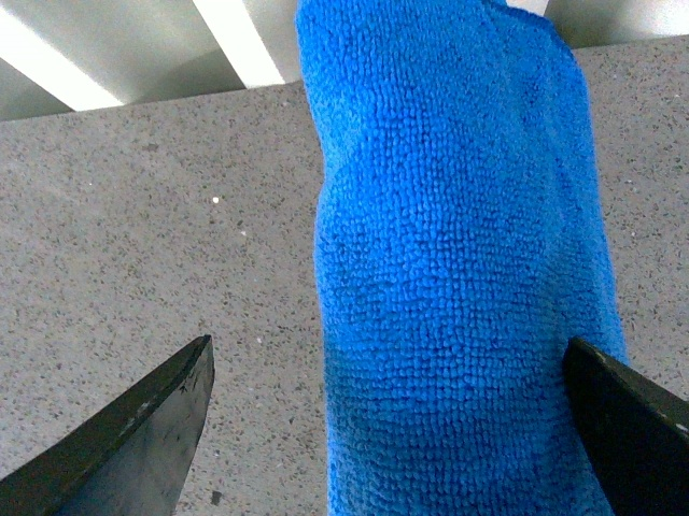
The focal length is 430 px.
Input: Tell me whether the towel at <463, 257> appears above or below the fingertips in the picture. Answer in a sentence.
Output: In the picture, the towel at <463, 257> is above the fingertips.
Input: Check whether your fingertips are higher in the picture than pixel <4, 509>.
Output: Yes.
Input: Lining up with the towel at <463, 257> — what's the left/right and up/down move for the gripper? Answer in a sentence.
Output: Move 0.02 m right and 0.03 m up to align with the towel at <463, 257>.
